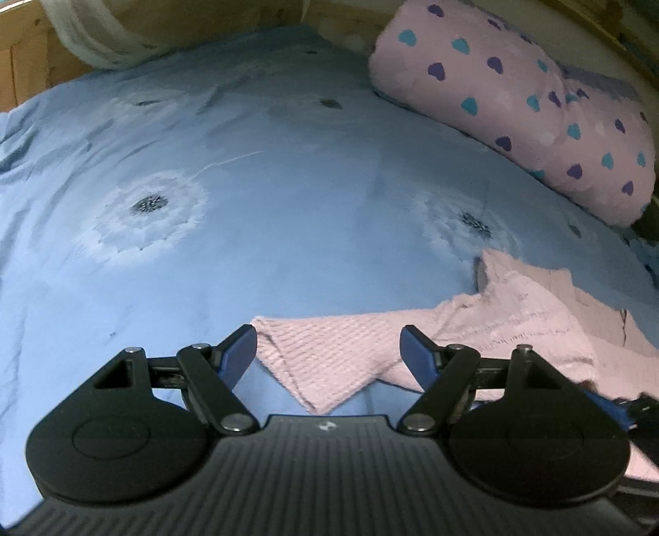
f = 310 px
- camera proximity pixel column 99, row 326 vs pixel column 355, row 233: pixel column 99, row 326
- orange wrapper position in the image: not in frame
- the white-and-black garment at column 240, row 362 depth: not in this picture
- blue bedsheet (x, y): column 268, row 231
- pink knitted garment position in the image: column 515, row 317
- depth reading for pixel column 415, row 41: 0.55 metres
